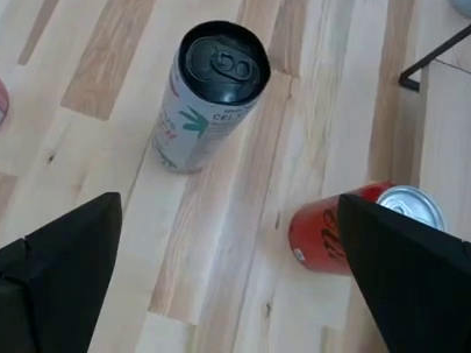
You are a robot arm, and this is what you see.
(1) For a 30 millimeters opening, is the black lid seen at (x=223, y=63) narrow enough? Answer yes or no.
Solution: no
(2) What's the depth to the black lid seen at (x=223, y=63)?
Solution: 215 millimeters
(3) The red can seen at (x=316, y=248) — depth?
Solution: 299 millimeters
